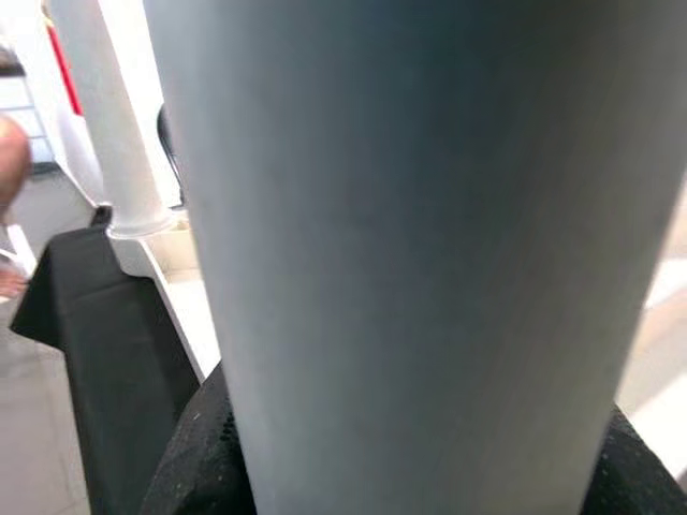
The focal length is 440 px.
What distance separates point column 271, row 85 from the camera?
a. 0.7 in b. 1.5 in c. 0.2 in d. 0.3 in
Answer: b. 1.5 in
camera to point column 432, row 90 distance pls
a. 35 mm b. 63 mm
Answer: a. 35 mm
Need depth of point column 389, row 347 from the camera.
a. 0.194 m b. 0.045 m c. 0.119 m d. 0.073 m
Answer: b. 0.045 m
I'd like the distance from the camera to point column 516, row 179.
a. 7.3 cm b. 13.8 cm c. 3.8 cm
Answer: c. 3.8 cm
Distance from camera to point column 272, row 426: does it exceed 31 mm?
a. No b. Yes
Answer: b. Yes
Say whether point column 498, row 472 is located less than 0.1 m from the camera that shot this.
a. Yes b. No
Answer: a. Yes
